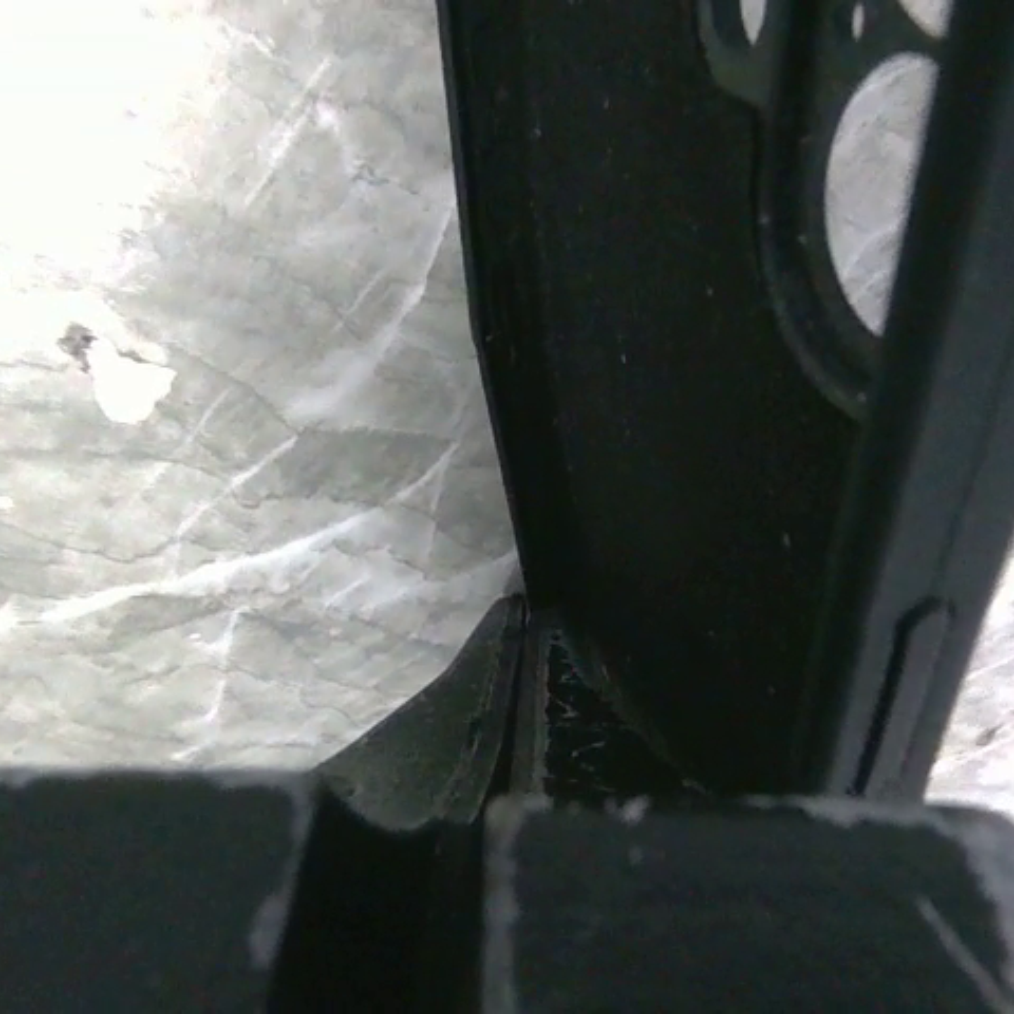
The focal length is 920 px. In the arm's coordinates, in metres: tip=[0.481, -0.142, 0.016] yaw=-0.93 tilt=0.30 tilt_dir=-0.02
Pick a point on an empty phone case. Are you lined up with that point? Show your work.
Empty phone case: pixel (668, 425)
Going straight down, the gripper lands at: (528, 609)
Offset right in the image ≈ 0.012 m
Offset up in the image ≈ 0.052 m
Image right, in the arm's axes = (cos(yaw), sin(yaw)) = (cos(-0.93), sin(-0.93)) = (0.598, -0.802)
Image up, in the arm's axes = (-sin(yaw), cos(yaw)) = (0.802, 0.598)
Move = offset right × image right + offset up × image up = 0.012 × (0.598, -0.802) + 0.052 × (0.802, 0.598) = (0.049, 0.021) m
New position = tip + move = (0.481, -0.142) + (0.049, 0.021) = (0.530, -0.121) m
Distance to move = √(0.049² + 0.021²) = 0.053 m
Lined up (within 0.02 m)? 0.053 ≥ 0.02, so no
